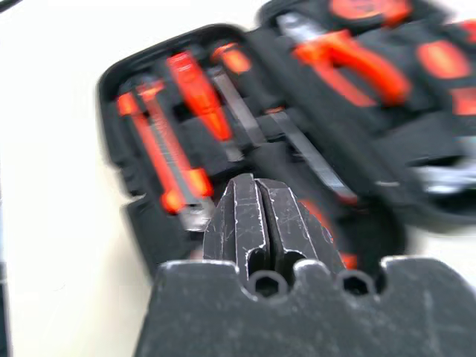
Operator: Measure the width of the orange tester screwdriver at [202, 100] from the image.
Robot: 2.1 cm.
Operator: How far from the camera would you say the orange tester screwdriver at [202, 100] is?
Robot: 23.2 cm.
